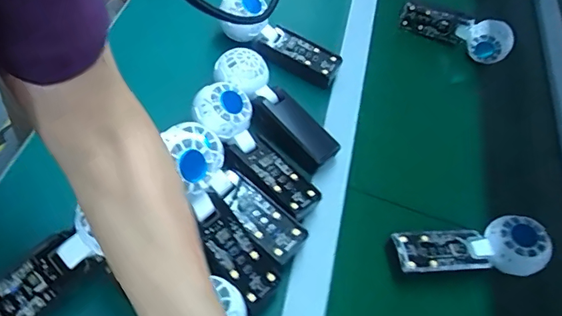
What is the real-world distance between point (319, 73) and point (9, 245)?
1.303 feet

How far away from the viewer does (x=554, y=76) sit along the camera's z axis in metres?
0.838

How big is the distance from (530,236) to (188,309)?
375 mm

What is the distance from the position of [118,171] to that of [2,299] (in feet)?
0.532

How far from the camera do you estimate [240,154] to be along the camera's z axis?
0.488 m

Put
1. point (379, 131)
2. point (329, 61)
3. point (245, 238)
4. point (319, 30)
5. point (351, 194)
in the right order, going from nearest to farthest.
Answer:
point (245, 238) < point (351, 194) < point (329, 61) < point (319, 30) < point (379, 131)

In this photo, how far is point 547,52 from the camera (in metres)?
0.865

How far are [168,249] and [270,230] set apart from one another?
17.2cm

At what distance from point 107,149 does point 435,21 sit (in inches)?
23.99

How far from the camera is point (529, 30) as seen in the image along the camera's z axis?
36.39 inches

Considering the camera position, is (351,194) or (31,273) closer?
(31,273)

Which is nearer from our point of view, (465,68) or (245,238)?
(245,238)

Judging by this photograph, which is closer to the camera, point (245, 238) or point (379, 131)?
point (245, 238)

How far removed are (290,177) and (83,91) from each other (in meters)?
0.258

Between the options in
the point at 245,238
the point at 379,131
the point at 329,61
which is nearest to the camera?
the point at 245,238

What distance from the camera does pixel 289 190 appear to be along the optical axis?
1.568 ft

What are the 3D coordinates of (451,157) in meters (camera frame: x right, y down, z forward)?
(0.263, -0.001, 0.729)

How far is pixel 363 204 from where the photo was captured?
1.769 feet

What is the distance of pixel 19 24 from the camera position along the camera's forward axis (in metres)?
0.213

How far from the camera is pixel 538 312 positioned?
0.546 metres

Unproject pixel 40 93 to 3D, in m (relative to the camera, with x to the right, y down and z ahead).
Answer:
(-0.140, -0.038, 0.265)

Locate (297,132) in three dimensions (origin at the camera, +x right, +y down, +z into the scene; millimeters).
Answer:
(18, -29, 517)

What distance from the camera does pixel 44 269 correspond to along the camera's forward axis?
1.176 ft
